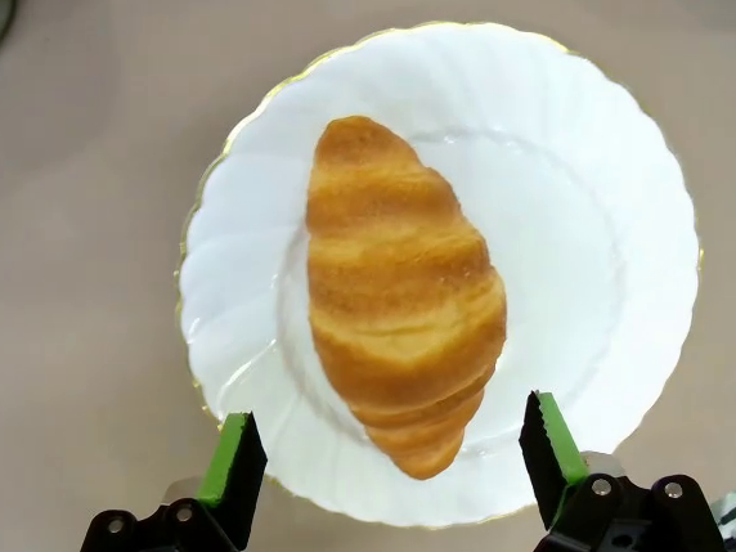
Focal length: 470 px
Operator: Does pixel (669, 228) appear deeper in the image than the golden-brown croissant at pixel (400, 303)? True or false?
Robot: true
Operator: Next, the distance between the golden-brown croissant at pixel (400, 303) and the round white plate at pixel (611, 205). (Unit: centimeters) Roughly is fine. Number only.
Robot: 10
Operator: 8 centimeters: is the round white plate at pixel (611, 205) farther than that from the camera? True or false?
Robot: true
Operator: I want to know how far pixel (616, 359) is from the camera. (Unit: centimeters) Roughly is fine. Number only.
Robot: 19
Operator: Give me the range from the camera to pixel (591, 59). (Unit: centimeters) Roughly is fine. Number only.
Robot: 16
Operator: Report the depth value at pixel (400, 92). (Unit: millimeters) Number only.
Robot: 151
